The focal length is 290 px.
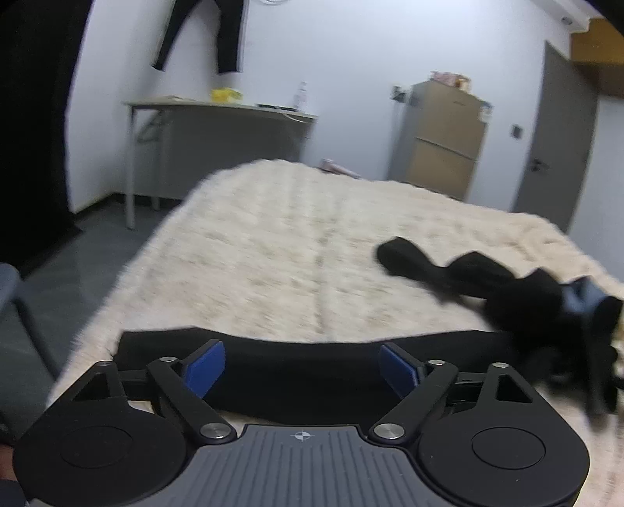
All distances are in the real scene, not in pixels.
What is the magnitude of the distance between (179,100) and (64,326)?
1.10 metres

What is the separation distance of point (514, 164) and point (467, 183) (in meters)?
0.77

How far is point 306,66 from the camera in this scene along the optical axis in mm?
1344

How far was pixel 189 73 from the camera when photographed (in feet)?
4.35

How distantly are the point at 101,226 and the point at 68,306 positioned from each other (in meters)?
0.76

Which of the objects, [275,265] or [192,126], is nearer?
[275,265]

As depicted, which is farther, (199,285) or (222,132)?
(222,132)

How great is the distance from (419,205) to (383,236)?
11.92 inches

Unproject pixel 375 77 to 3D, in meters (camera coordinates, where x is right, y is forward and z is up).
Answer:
(0.429, 1.364, 1.169)

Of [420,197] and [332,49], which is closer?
[420,197]

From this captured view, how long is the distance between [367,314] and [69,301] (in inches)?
44.27

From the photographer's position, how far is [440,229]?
0.58 metres

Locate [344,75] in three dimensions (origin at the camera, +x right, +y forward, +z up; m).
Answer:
(0.248, 1.370, 1.160)

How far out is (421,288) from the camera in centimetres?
38.3

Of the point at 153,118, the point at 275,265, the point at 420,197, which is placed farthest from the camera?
the point at 153,118

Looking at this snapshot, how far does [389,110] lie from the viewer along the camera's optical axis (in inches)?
57.42

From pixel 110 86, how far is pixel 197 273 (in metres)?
1.84

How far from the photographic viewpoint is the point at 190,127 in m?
1.49

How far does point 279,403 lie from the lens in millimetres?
183

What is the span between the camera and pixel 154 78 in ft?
4.32

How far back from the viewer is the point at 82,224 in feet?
4.57

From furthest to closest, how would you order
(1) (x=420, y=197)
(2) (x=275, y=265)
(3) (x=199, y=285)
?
(1) (x=420, y=197) → (2) (x=275, y=265) → (3) (x=199, y=285)

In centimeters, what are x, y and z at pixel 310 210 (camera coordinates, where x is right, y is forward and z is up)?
(1.7, 54.9, 13.0)
